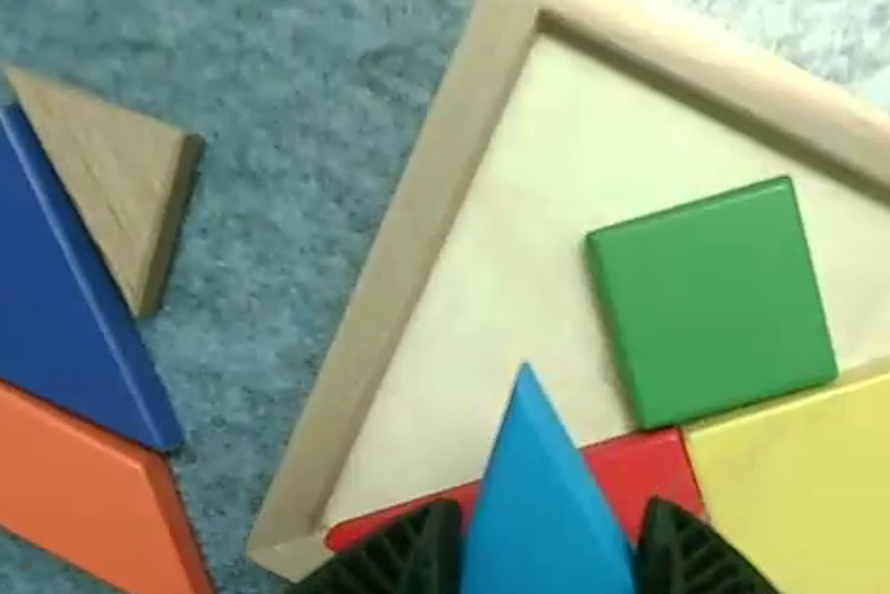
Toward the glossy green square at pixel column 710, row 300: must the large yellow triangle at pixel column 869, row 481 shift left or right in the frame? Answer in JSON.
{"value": "left"}
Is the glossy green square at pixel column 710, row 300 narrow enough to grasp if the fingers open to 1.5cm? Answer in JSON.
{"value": false}
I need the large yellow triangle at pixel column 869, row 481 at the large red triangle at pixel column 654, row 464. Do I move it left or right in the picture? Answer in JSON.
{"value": "left"}
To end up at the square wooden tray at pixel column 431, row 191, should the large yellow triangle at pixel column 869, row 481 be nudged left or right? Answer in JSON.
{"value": "left"}
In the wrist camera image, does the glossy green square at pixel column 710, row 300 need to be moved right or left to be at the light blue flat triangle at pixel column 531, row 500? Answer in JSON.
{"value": "left"}
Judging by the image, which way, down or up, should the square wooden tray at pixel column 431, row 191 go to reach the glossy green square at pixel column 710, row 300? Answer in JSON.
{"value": "down"}
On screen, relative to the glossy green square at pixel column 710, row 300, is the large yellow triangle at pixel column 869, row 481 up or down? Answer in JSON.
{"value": "down"}
